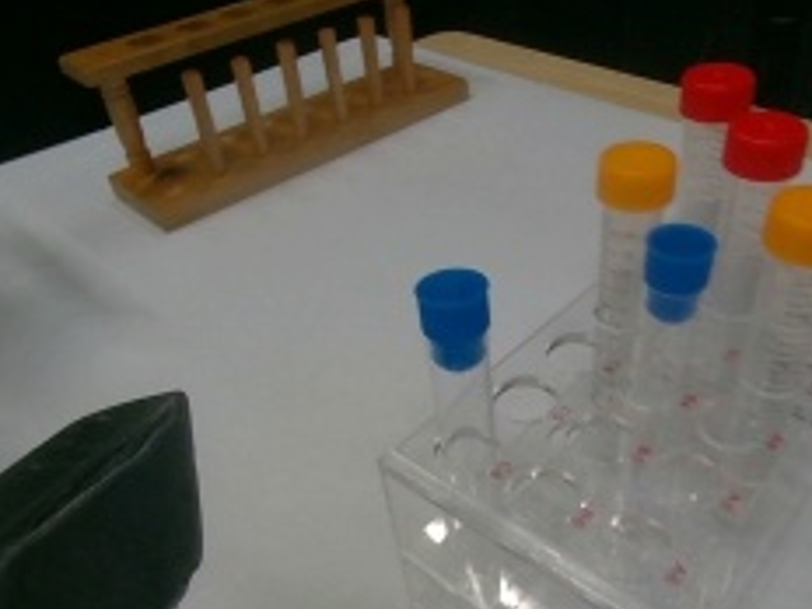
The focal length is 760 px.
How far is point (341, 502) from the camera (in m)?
0.274
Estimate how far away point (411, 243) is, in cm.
40.5
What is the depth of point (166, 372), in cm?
33.4
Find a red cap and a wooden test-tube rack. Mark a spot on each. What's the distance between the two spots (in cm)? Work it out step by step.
Red cap: pixel (764, 134), depth ≈ 19.3 cm
Wooden test-tube rack: pixel (176, 183), depth ≈ 43.9 cm
Offset across the image ≈ 25.6 cm
Depth offset = 43.9 - 19.3 = 24.6 cm
Total distance = √(offset across the image² + depth offset²) = √(25.6² + 24.6²) = 35.5 cm
